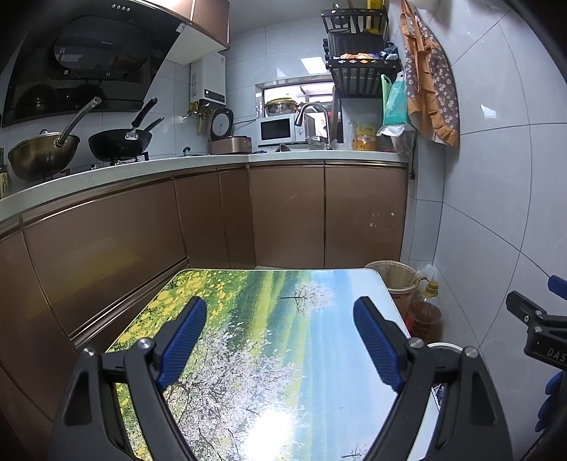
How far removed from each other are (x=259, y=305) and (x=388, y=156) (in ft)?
3.14

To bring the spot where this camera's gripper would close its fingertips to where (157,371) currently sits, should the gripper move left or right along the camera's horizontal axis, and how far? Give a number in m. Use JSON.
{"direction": "left", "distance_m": 0.045}

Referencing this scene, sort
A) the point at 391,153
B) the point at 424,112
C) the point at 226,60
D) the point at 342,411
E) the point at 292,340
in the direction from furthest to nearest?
the point at 226,60, the point at 391,153, the point at 424,112, the point at 292,340, the point at 342,411

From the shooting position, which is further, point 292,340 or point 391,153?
point 391,153

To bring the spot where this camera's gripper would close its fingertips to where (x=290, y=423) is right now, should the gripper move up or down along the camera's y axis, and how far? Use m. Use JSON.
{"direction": "down", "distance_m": 0.202}

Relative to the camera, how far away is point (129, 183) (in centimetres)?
52.3

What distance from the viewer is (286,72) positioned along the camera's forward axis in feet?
4.67

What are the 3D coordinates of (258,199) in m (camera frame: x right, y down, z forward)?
(-0.128, -0.232, 1.282)

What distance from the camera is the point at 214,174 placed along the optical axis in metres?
0.94

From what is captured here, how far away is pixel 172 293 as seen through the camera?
1.673 feet

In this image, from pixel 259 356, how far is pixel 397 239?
1.05 m

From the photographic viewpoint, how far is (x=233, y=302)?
1.562ft

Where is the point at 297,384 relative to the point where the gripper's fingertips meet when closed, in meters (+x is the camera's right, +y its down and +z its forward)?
(0.025, 0.178, 0.137)

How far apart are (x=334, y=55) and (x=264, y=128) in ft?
2.87

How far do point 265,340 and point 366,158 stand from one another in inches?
39.03

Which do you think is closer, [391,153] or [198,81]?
[391,153]

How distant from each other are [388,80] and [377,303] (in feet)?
3.45

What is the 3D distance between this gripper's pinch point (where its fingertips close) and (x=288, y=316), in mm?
318

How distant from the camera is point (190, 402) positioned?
230 millimetres

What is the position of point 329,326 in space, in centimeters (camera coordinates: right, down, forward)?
(9.2, 16.6, 38.4)

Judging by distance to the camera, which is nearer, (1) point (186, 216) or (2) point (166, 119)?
(1) point (186, 216)

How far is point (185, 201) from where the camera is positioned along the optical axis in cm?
78.1

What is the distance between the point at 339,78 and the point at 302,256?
3.754 ft

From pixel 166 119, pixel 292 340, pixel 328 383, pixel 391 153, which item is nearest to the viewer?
pixel 328 383

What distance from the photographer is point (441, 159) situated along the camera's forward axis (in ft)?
2.40

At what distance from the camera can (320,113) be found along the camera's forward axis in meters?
1.51

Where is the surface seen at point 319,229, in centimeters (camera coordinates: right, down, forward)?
(22.0, -5.4, 122.6)
